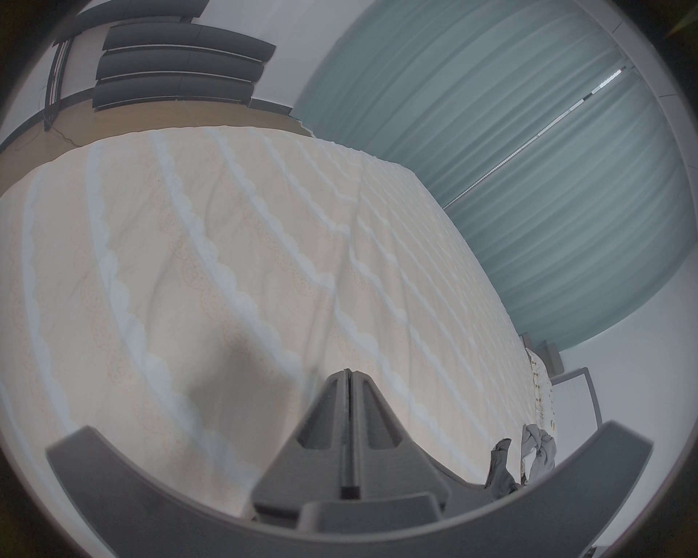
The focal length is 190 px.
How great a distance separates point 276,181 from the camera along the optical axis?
22.0 cm

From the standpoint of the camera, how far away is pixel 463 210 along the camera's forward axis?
3.732ft

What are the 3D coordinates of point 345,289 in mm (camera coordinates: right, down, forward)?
(-3, 11, 204)

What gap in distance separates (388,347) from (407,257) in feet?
0.638

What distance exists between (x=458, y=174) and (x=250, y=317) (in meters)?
1.436

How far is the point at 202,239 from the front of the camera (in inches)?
5.21

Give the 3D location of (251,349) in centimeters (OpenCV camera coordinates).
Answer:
(-6.9, 5.0, 12.1)

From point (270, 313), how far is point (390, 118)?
158.1 cm

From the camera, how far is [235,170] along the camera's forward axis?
7.22 inches

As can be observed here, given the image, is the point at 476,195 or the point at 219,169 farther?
the point at 476,195

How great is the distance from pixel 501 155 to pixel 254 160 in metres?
1.433

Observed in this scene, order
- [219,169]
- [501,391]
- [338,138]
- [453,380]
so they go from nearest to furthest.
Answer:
1. [219,169]
2. [453,380]
3. [501,391]
4. [338,138]

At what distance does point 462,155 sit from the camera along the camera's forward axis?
988mm

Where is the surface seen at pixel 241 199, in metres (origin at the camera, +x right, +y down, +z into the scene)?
(-0.112, -0.084, 0.174)

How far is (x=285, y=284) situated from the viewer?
0.541 ft

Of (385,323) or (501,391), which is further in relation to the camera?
(501,391)

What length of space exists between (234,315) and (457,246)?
32.44 inches

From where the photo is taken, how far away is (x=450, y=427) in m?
0.201

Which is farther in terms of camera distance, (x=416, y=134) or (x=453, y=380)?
(x=416, y=134)

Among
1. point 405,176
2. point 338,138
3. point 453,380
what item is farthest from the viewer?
point 338,138

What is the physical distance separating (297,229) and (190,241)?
11.1 centimetres

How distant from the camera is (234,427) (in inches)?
3.46

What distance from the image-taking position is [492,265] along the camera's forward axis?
1.176m
